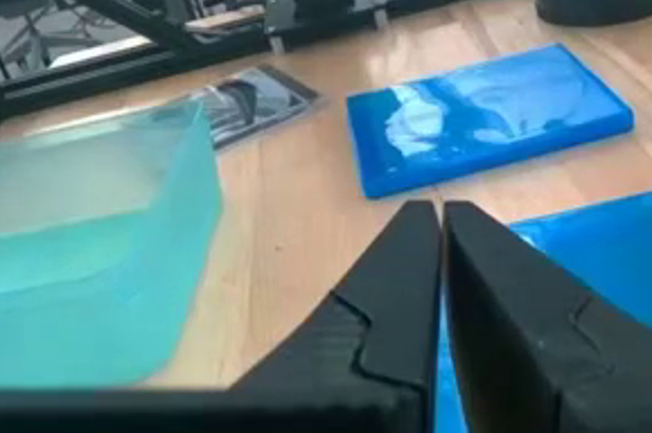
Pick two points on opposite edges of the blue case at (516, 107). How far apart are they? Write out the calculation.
True size ≈ 17.1 cm
Edge pixels: (355, 149), (604, 85)
Size in pixels = √((604 − 355)² + (149 − 85)²) = 257 px
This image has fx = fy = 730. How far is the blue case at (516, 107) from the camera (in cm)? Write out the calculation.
Depth = focal length × true size / size in pixels = 730 × 17.1 / 257 = 48.6 cm
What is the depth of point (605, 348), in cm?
6.2
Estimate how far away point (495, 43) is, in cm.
62.3
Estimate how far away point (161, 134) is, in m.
0.48
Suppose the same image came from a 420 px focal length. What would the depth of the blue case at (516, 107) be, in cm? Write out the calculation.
Depth = focal length × true size / size in pixels = 420 × 17.1 / 257 = 27.9 cm
